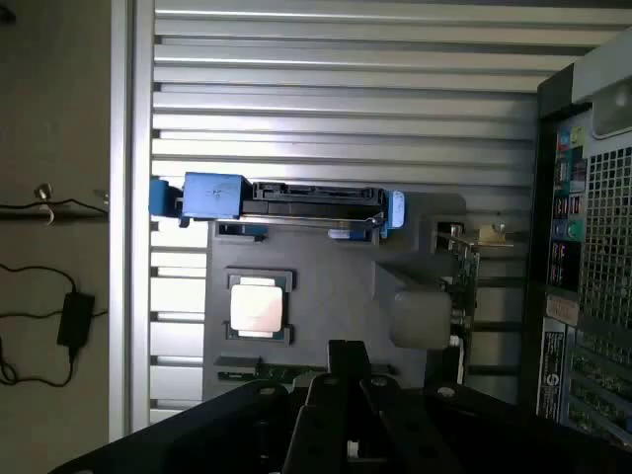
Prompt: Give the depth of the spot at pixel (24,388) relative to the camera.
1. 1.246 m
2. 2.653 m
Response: 1

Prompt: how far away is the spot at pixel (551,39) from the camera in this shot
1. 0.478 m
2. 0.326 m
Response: 2

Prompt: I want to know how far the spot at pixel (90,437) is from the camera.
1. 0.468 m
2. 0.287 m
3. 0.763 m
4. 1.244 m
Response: 4

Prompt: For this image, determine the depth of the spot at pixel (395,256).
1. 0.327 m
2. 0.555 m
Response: 1

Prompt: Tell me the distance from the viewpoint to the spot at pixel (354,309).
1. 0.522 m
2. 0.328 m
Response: 2

